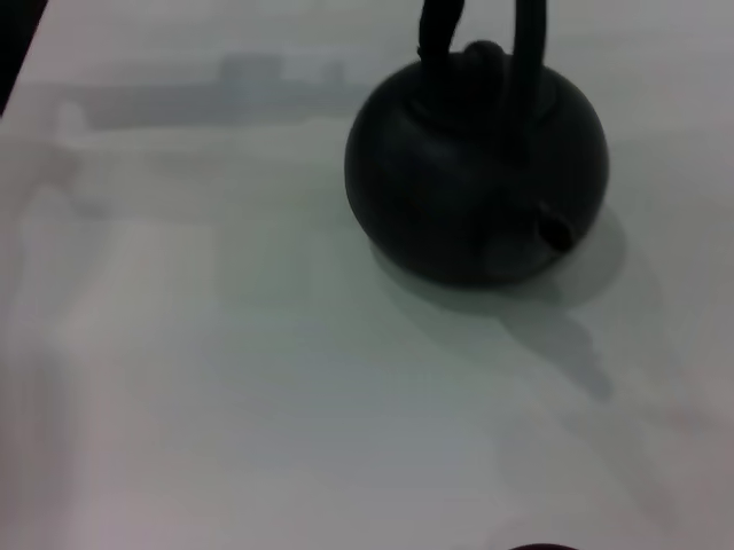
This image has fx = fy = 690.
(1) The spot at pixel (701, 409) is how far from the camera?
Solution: 29.9 centimetres.
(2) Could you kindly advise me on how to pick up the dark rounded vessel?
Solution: Grip it by the raised handle and keep it level so that nothing spills from the spout and the lid stays on.
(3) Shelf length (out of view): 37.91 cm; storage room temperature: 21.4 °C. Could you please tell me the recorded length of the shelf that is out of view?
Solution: The recorded length of the shelf is 37.91 cm.
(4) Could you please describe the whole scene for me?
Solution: A dark, rounded teapot with a raised handle and a short spout stands on a pale, slightly glossy surface. Soft shadows and reflections spread across the surface, and the edge of another dark object just shows at the bottom of the view.
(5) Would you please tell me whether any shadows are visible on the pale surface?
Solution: Yes, there are shadows on the pale surface.
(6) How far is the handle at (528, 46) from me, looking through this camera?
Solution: 27.1 centimetres.
